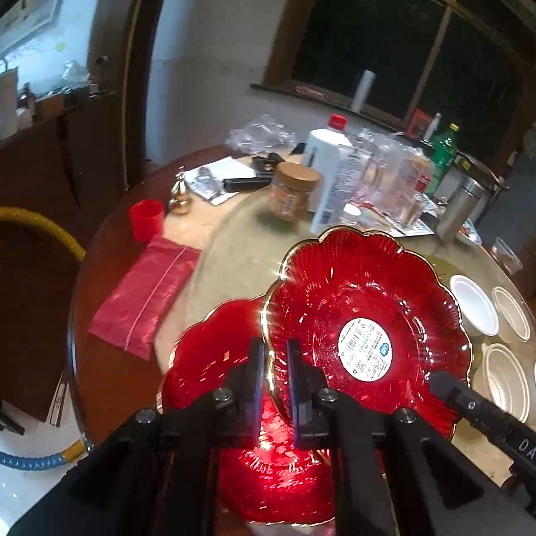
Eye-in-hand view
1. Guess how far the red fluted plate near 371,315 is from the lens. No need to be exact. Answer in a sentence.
It's about 7 in away.
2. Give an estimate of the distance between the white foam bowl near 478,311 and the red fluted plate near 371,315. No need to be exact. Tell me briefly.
Close to 14 in.
